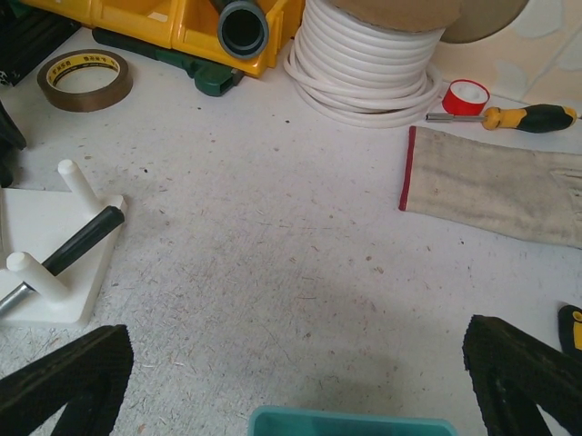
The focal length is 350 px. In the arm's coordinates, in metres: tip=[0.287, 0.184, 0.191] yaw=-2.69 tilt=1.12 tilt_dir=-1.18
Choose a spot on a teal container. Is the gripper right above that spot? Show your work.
Teal container: pixel (269, 421)
Spot straight below the gripper: (273, 405)
Gap right in the picture ≈ -0.001 m
Gap up in the picture ≈ -0.005 m
Picture right, in the arm's axes = (cos(yaw), sin(yaw)) = (cos(-2.69), sin(-2.69)) = (-0.900, -0.436)
Picture up, in the arm's axes = (-sin(yaw), cos(yaw)) = (0.436, -0.900)
Move = gap right × picture right + gap up × picture up = -0.001 × (-0.900, -0.436) + (-0.005) × (0.436, -0.900) = (-0.001, 0.005) m
Target = tip + move = (0.287, 0.184) + (-0.001, 0.005) = (0.286, 0.189) m
Distance to move = √((-0.001)² + 0.005²) = 0.005 m
Lined up (within 0.02 m)? 0.005 < 0.02, so yes
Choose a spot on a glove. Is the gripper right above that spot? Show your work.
Glove: pixel (522, 194)
Spot straight below the gripper: (273, 405)
Gap right in the picture ≈ 0.243 m
Gap up in the picture ≈ 0.197 m
Picture right, in the arm's axes = (cos(yaw), sin(yaw)) = (cos(-2.69), sin(-2.69)) = (-0.900, -0.436)
Picture up, in the arm's axes = (-sin(yaw), cos(yaw)) = (0.436, -0.900)
Move = gap right × picture right + gap up × picture up = 0.243 × (-0.900, -0.436) + 0.197 × (0.436, -0.900) = (-0.133, -0.283) m
Target = tip + move = (0.287, 0.184) + (-0.133, -0.283) = (0.154, -0.099) m
Distance to move = √((-0.133)² + (-0.283)²) = 0.313 m
Lined up (within 0.02 m)? 0.313 ≥ 0.02, so no
